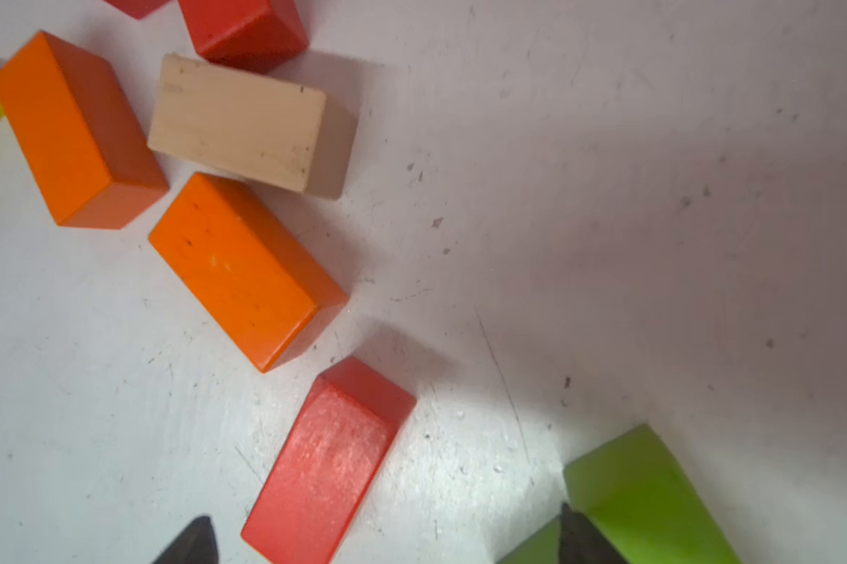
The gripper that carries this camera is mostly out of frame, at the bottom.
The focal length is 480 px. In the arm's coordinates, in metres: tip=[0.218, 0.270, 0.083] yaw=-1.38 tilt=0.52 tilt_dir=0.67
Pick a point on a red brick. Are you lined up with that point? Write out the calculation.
Red brick: pixel (355, 409)
Where the gripper would land: (452, 423)
Gap right in the picture ≈ -0.026 m
Gap up in the picture ≈ 0.010 m
Picture right, in the arm's axes = (cos(yaw), sin(yaw)) = (cos(-1.38), sin(-1.38)) = (0.190, -0.982)
Picture up, in the arm's axes = (-sin(yaw), cos(yaw)) = (0.982, 0.190)
Move = gap right × picture right + gap up × picture up = -0.026 × (0.190, -0.982) + 0.010 × (0.982, 0.190) = (0.005, 0.027) m
Goal = tip + move = (0.218, 0.270) + (0.005, 0.027) = (0.223, 0.297) m
Length of the move = √(0.005² + 0.027²) = 0.027 m
Lined up (within 0.02 m)? 0.027 ≥ 0.02, so no
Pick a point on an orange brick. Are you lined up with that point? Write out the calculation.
Orange brick: pixel (97, 174)
Where the gripper would land: (452, 423)
Gap right in the picture ≈ -0.118 m
Gap up in the picture ≈ 0.079 m
Picture right, in the arm's axes = (cos(yaw), sin(yaw)) = (cos(-1.38), sin(-1.38)) = (0.190, -0.982)
Picture up, in the arm's axes = (-sin(yaw), cos(yaw)) = (0.982, 0.190)
Move = gap right × picture right + gap up × picture up = -0.118 × (0.190, -0.982) + 0.079 × (0.982, 0.190) = (0.055, 0.131) m
Goal = tip + move = (0.218, 0.270) + (0.055, 0.131) = (0.273, 0.401) m
Length of the move = √(0.055² + 0.131²) = 0.142 m
Lined up (within 0.02 m)? 0.142 ≥ 0.02, so no
